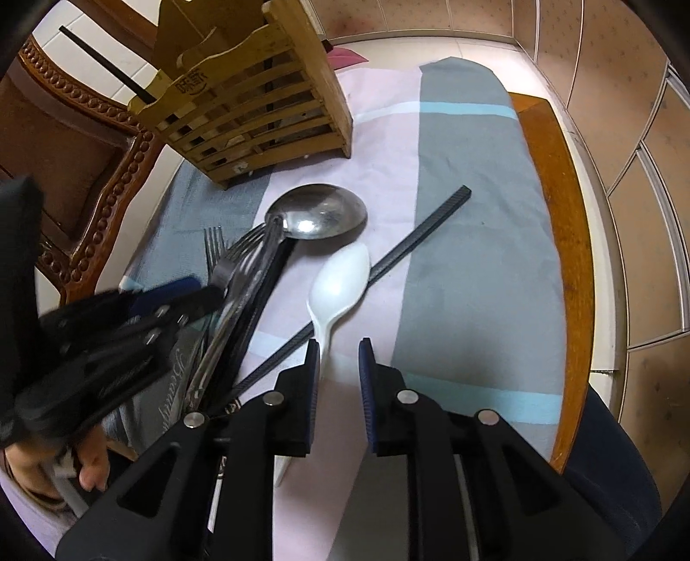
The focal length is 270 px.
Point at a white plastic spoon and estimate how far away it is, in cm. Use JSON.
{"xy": [341, 281], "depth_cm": 14.4}
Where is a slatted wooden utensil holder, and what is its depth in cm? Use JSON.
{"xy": [255, 108], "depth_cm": 14.7}
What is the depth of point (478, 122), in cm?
15.6
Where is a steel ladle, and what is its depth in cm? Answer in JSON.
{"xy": [317, 212], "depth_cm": 15.8}
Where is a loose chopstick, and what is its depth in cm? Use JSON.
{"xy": [422, 231], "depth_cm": 14.7}
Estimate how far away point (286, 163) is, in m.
0.217
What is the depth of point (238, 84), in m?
0.125
